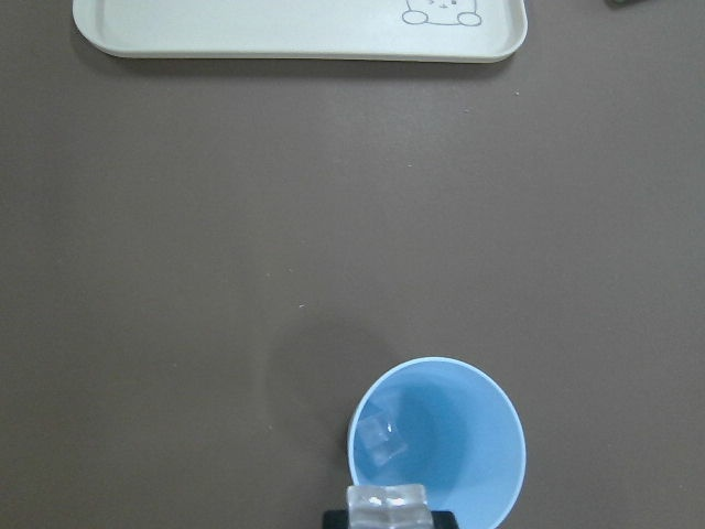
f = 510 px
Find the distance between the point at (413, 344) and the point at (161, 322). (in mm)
The distance is about 147 mm.
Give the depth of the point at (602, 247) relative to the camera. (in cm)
Approximately 34.0 cm.
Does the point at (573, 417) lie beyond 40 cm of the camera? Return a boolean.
false
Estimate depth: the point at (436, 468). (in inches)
10.8 in.
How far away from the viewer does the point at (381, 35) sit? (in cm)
About 35.5 cm.
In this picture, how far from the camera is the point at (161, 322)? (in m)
Maybe 0.291 m.
